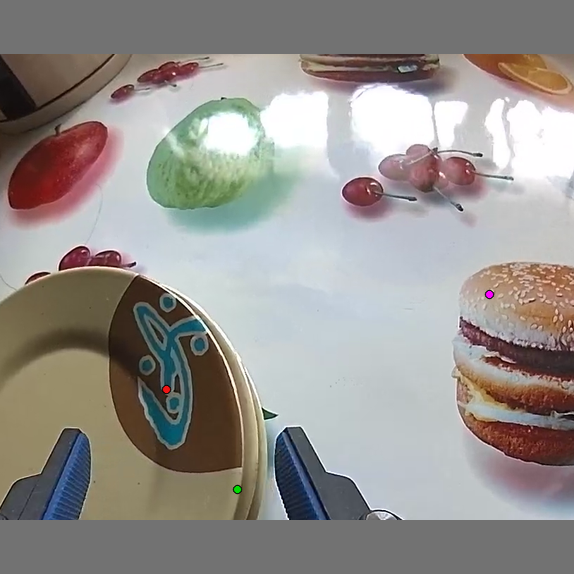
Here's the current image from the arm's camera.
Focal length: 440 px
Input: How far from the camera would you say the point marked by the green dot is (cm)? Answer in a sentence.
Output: That's 11.1 cm.
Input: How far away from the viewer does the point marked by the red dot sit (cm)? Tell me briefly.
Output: Looks like 13.4 cm.
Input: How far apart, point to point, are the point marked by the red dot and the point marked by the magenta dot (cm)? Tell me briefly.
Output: Roughly 13.0 cm.
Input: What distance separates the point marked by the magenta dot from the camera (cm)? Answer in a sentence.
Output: I'd say 16.4 cm.
